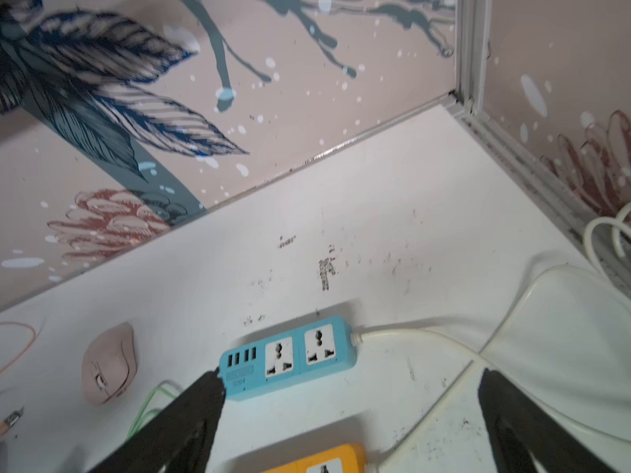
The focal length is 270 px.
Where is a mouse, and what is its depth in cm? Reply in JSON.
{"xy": [108, 368], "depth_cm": 36.0}
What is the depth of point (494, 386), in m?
0.087
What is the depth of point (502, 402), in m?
0.082
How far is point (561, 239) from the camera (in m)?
0.307
